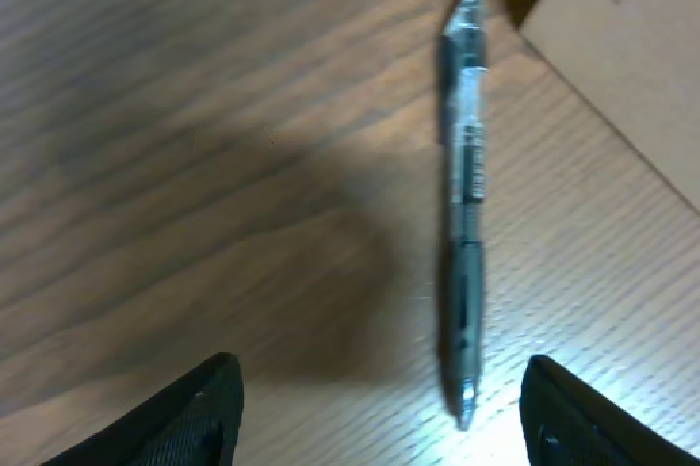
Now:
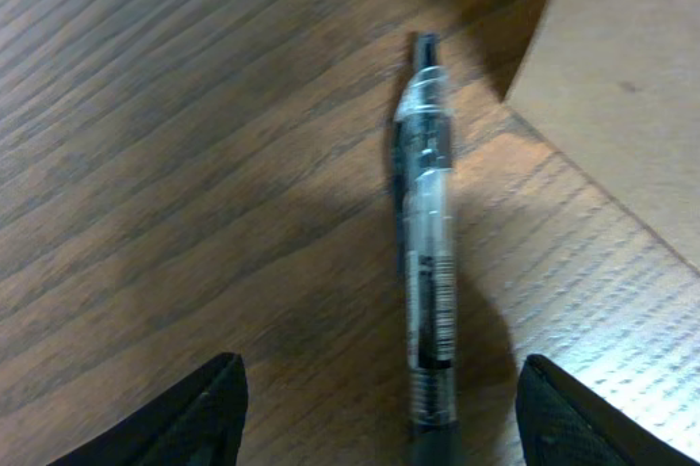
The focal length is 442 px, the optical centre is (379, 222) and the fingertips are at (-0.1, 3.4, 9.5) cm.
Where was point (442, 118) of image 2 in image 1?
[481, 33]
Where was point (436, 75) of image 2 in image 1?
[477, 3]
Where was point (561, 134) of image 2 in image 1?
[560, 51]
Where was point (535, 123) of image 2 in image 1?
[540, 45]
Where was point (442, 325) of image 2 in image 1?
[476, 173]
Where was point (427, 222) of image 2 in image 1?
[468, 104]
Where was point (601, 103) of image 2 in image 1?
[594, 17]
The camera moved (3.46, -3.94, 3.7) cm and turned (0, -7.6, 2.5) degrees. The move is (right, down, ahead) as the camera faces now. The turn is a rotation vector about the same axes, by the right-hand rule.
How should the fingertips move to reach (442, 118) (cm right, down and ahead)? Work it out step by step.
In image 1: (481, 33)
Lens distortion: small
Corrected for the turn = (481, 33) rotated by (0, 7.6, -2.5) degrees = (536, 20)
Disparity in y = 20 − 118 = -98 px
Pixels from centre = 20 − 222 = -202 px
Depth = (focal length × move down − pixels from centre × move ahead) / disparity = (442 × (-3.94) − (-202) × 3.7) / (-98) = (-1741.48 − (-747.4)) / (-98) = -994.08 / (-98) = 10.1 cm
Right of the camera = (x − centre x) × depth / focal length = (442 − 379) × 10.1 / 442 = 1.4 cm
Down from the camera = (y − centre y) × depth / focal length = (118 − 222) × 10.1 / 442 = -2.4 cm
From the fingertips = (right, down, depth) − fingertips = (1.4, -2.4, 10.1) − (-0.1, 3.4, 9.5) = (1.5, -5.8, 0.6) cm
Would closing now pinch that exact spot? no
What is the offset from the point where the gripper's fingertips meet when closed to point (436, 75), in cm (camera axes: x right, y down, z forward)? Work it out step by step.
In image 1: (477, 3)
Lens distortion: small
Corrected for the turn = (477, 3) rotated by (0, 7.6, -2.5) degrees = (531, -11)
Disparity in x = 531 − 436 = 95 px
Pixels from centre = 531 − 379 = 152 px
Depth = (focal length × move right − pixels from centre × move ahead) / disparity = (442 × 3.46 − 152 × 3.7) / 95 = (1529.32 − 562.4) / 95 = 966.92 / 95 = 10.2 cm
Right of the camera = (x − centre x) × depth / focal length = (436 − 379) × 10.2 / 442 = 1.3 cm
Down from the camera = (y − centre y) × depth / focal length = (75 − 222) × 10.2 / 442 = -3.4 cm
From the fingertips = (right, down, depth) − fingertips = (1.3, -3.4, 10.2) − (-0.1, 3.4, 9.5) = (1.4, -6.8, 0.7) cm
Would closing now pinch that exact spot? no
